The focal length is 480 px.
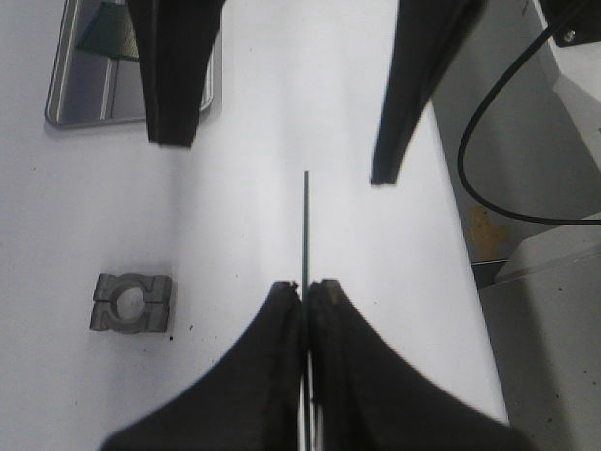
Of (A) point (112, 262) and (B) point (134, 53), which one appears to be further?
(B) point (134, 53)

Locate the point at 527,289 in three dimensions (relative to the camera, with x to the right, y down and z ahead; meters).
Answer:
(0.347, 0.097, 0.740)

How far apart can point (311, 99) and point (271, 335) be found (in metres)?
0.34

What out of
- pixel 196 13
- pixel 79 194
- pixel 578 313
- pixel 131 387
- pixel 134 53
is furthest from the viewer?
pixel 578 313

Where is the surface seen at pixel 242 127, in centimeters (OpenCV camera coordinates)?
(-4.9, -8.3, 40.1)

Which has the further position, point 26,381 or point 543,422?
point 543,422

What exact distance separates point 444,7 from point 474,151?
115.4 centimetres

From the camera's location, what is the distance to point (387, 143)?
0.491 ft

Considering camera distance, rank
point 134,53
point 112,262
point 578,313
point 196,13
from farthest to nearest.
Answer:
point 578,313 → point 134,53 → point 112,262 → point 196,13

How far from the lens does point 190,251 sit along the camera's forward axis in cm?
36.2

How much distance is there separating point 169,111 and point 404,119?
0.09 m

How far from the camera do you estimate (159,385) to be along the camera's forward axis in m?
0.33

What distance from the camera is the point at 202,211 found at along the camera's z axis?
0.38 meters

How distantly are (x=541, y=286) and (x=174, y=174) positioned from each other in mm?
574

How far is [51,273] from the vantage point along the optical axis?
36.5cm

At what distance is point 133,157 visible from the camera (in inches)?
15.72

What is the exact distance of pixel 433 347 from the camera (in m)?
0.32

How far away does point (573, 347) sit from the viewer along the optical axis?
64.6 centimetres

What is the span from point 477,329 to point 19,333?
320mm

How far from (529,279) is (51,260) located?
65.4 centimetres

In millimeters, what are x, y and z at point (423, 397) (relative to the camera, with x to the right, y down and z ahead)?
(17, 24, 67)

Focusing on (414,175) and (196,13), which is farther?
(414,175)

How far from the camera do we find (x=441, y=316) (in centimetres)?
32.7
